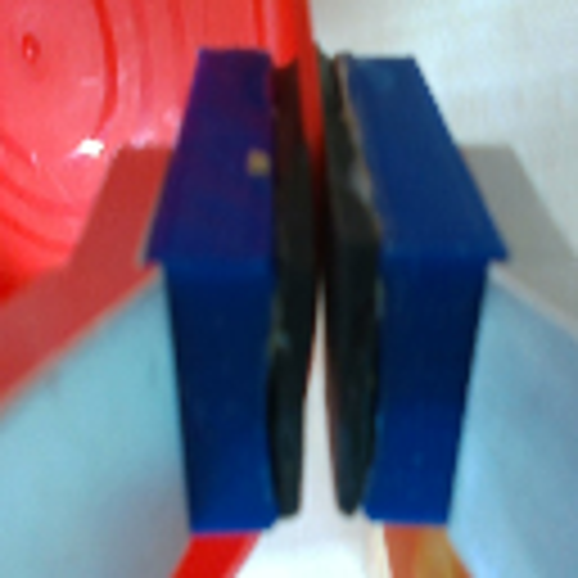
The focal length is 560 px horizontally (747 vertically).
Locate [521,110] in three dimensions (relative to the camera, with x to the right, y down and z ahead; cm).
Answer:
(6.9, -3.9, 16.8)

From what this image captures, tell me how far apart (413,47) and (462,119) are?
23 mm

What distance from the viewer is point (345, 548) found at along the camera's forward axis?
224 mm

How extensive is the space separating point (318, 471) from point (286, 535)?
0.026 meters

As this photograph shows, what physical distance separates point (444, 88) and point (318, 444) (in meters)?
0.103

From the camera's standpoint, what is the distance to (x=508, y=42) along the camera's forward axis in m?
0.161

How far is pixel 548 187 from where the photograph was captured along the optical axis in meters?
0.176

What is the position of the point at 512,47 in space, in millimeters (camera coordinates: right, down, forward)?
(64, -51, 161)

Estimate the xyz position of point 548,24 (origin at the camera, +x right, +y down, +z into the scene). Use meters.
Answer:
(0.073, -0.056, 0.159)

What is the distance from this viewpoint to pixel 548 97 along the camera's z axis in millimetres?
167

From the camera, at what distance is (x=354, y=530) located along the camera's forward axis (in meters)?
0.221

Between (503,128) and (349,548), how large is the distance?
0.133 meters

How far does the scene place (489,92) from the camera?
16.6 cm

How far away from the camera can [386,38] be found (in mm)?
160

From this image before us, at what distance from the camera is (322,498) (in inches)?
8.47

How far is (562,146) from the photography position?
0.172 meters
